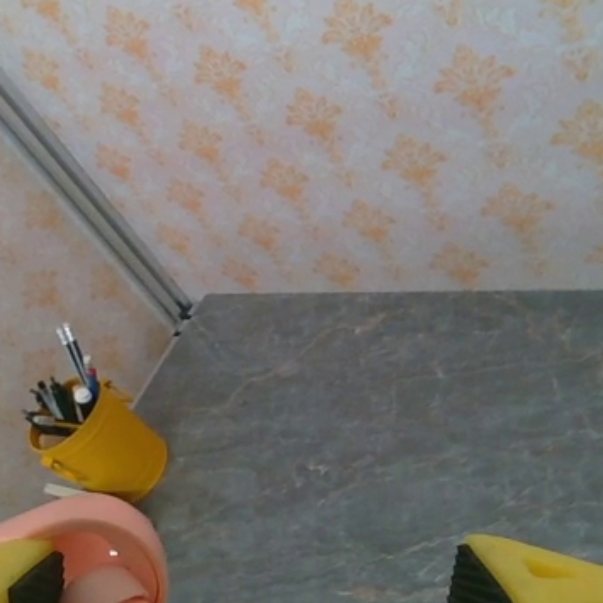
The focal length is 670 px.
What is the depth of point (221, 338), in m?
0.814
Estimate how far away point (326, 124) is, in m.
0.580
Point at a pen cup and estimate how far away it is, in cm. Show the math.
Pixel: (112, 456)
Edges: (67, 478), (140, 420)
Apparent size = √((140 - 67)² + (478 - 420)²) = 93 px
Actual size ≈ 9.1 cm
Depth = focal length × actual size / apparent size = 670 × 9.1 / 93 = 65.6 cm
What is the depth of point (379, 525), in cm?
53.2
